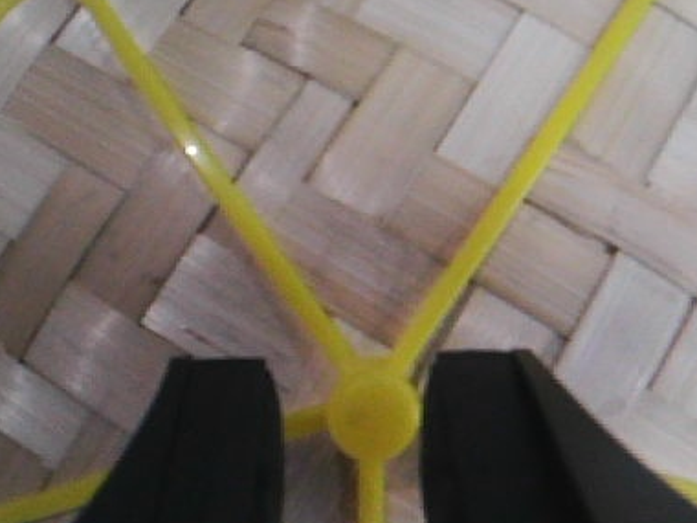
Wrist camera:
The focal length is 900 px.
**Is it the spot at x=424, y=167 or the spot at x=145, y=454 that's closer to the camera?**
The spot at x=145, y=454.

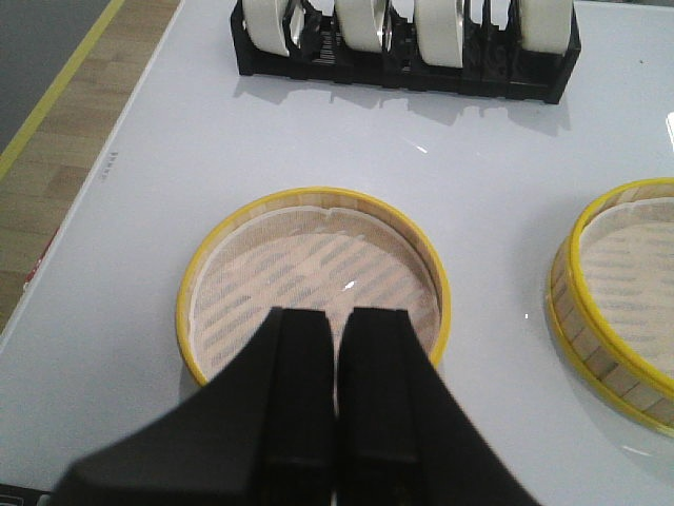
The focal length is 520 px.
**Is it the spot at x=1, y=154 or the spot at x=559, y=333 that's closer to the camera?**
The spot at x=559, y=333.

